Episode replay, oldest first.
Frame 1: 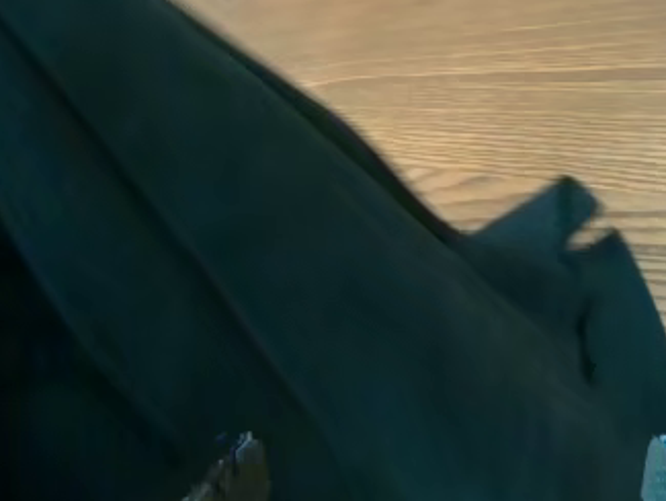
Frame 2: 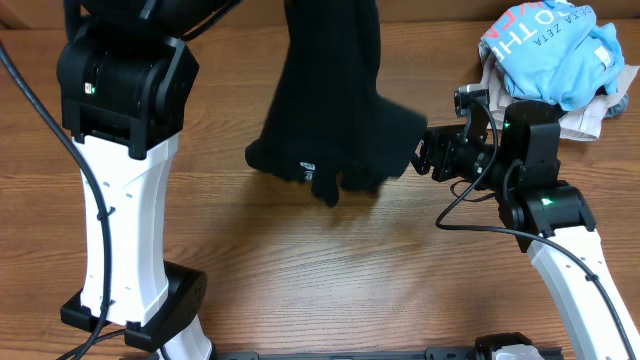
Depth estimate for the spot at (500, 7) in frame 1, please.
54.8 centimeters
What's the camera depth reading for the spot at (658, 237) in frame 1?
35.8 centimeters
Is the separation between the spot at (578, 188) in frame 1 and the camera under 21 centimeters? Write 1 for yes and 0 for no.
0
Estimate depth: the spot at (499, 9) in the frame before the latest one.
54.9 centimeters
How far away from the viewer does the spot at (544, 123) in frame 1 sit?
45.7 centimeters
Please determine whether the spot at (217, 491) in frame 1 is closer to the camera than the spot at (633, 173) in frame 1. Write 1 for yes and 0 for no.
1
